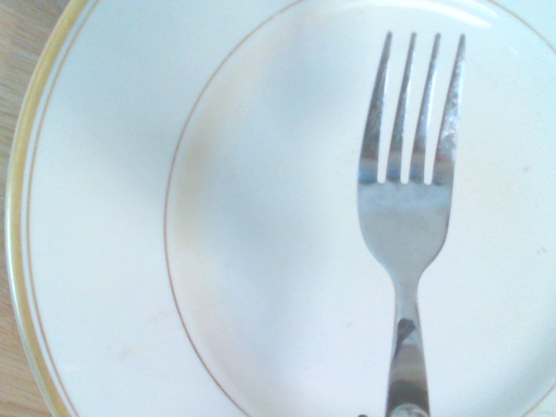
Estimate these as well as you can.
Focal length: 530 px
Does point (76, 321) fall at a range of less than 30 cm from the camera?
yes
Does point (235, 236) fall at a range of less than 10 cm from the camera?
no
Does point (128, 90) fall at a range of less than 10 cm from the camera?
no
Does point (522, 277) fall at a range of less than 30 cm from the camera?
yes
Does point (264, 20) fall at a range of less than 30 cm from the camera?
yes
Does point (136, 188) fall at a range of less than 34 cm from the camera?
yes
